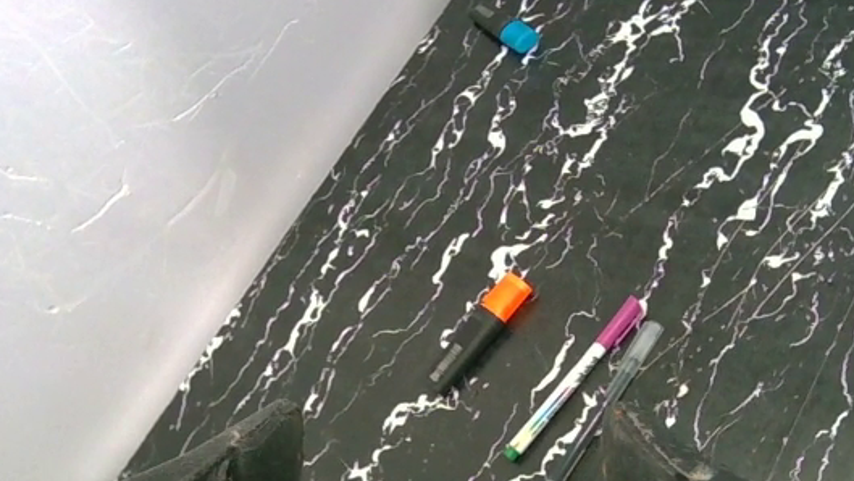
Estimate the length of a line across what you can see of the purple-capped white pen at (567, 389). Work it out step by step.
Real span ≈ 13.9 cm
Opposite edges: (511, 458), (639, 303)
Apparent span = √((639 - 511)² + (458 - 303)²) = 201 px
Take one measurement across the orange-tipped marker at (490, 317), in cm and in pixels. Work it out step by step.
Real span ≈ 10.6 cm
Opposite edges: (434, 389), (521, 278)
Apparent span = √((521 - 434)² + (389 - 278)²) = 141 px
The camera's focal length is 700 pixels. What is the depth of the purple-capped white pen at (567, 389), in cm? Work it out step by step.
Distance = focal length · real span / apparent span = 700 · 13.9 / 201 = 48.4 cm
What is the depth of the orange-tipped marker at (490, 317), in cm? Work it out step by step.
Distance = focal length · real span / apparent span = 700 · 10.6 / 141 = 52.6 cm
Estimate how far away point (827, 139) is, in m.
0.495
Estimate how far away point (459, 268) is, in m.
0.584
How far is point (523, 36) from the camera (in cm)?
67.6
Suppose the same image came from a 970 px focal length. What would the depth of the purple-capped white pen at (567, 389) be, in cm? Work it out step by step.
Distance = focal length · real span / apparent span = 970 · 13.9 / 201 = 67.1 cm
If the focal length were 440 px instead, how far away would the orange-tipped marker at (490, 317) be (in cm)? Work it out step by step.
Distance = focal length · real span / apparent span = 440 · 10.6 / 141 = 33.1 cm
